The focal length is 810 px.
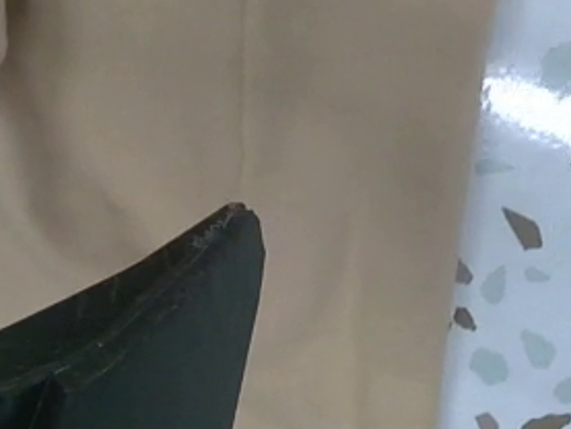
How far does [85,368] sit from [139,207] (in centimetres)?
18.0

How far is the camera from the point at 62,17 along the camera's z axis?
0.235 metres

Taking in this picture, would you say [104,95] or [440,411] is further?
[440,411]

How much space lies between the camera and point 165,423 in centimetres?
10.4

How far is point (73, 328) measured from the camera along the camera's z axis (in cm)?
9.5

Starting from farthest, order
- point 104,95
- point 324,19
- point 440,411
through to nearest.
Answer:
point 440,411, point 104,95, point 324,19

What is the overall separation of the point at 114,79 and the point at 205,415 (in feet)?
0.470

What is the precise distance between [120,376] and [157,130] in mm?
165

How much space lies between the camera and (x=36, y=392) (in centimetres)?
7.3

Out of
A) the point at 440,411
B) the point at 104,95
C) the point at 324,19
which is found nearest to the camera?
the point at 324,19

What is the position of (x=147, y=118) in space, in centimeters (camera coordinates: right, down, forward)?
(-4.0, -2.8, 24.5)

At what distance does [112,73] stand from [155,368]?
0.156 meters

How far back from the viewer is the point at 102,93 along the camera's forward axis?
244mm

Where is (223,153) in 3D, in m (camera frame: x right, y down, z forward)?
(-0.018, -0.018, 0.246)

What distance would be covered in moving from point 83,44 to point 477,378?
165 millimetres

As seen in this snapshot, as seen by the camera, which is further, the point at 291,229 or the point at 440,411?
the point at 440,411

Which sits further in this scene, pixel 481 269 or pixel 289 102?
pixel 481 269

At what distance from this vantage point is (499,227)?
251mm

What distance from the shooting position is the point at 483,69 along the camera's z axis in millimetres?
225

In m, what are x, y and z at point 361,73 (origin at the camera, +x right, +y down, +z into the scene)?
(0.021, -0.040, 0.226)

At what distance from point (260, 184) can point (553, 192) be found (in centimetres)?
9.0

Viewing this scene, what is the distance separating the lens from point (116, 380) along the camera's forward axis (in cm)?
8.8

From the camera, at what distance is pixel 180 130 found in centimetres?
24.5
